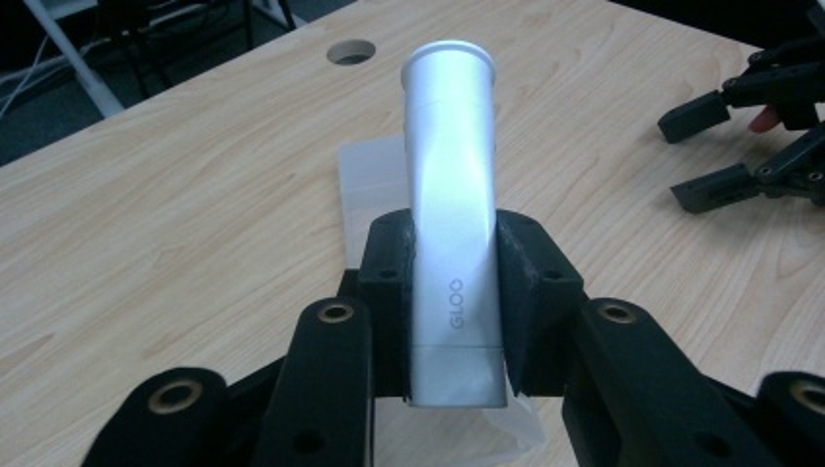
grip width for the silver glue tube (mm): 19
